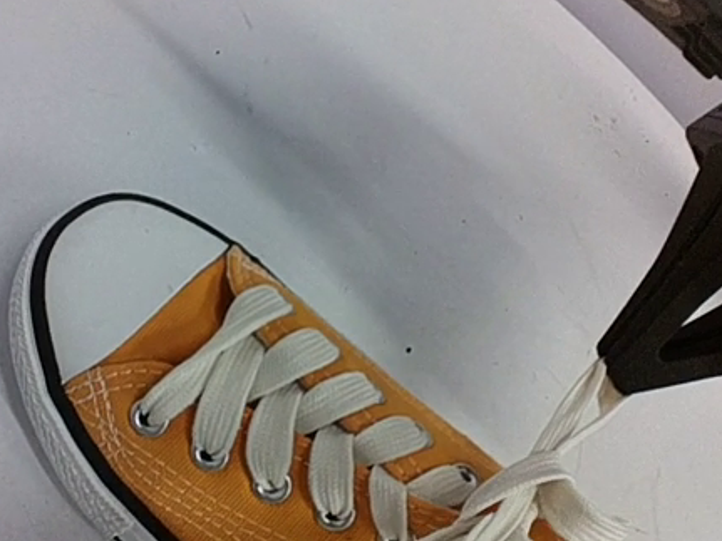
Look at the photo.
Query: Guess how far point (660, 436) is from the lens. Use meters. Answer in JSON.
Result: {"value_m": 0.264}
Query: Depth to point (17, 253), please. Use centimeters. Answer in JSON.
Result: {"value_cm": 16.9}
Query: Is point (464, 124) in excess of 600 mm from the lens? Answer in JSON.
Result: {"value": false}
